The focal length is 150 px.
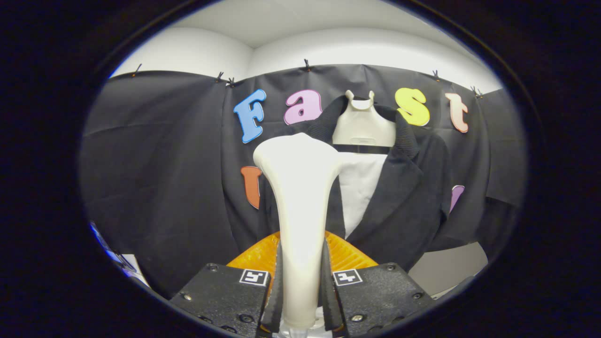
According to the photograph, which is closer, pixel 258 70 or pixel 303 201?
pixel 303 201

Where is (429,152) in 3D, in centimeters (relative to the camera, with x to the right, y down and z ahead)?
(20.6, -3.6, 18.4)

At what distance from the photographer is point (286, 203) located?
118 millimetres

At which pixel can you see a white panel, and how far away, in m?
[359,188], 0.219 m

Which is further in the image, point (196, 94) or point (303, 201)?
point (196, 94)

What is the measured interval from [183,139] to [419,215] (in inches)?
35.82

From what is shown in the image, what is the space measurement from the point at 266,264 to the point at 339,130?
0.240 meters

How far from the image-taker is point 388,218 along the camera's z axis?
0.198m

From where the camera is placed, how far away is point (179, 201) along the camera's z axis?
0.515 metres

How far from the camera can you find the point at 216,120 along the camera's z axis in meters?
0.717

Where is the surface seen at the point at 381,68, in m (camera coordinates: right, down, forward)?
(0.424, -0.652, 0.551)

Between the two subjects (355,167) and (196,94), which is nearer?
(355,167)

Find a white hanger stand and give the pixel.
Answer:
(362, 124)

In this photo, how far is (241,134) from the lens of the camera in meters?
0.799

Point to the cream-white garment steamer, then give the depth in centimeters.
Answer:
(300, 197), 11.9 centimeters

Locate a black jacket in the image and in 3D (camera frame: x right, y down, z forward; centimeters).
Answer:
(404,197), at (14.8, 4.5, 18.7)

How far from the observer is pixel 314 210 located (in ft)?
0.385

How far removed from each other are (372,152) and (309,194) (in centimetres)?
15.6

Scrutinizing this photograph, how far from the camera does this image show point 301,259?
9.5 centimetres

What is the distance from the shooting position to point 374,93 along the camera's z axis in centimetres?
59.2

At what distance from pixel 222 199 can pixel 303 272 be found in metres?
0.798
